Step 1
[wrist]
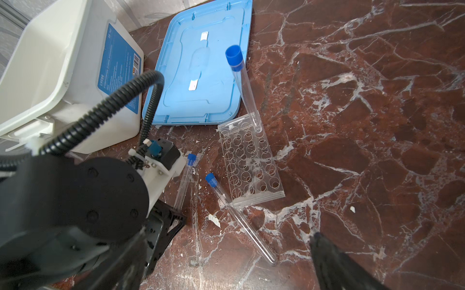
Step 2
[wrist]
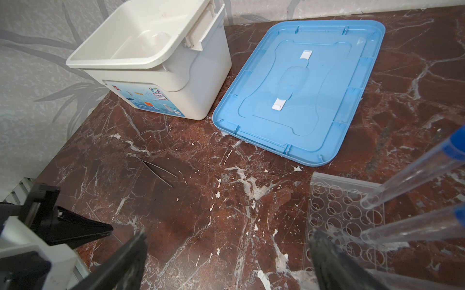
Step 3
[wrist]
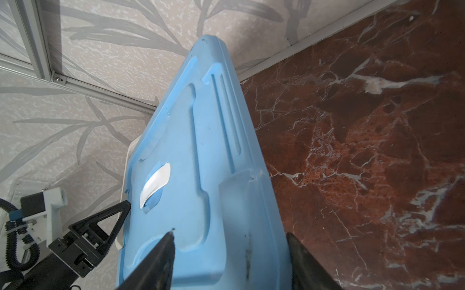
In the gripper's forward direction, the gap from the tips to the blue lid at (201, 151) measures 7.7 cm.
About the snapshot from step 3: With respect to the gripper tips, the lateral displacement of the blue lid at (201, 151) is 2.3 cm to the left.
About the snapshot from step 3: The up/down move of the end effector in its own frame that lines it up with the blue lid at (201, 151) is 1.3 cm up.
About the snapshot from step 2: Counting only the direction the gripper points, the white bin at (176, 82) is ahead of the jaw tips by 23.9 cm.
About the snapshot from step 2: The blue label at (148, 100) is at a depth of 38.6 cm.
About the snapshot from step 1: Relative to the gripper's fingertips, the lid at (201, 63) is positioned 5.5 cm to the left, 7.7 cm up and 37.8 cm forward.
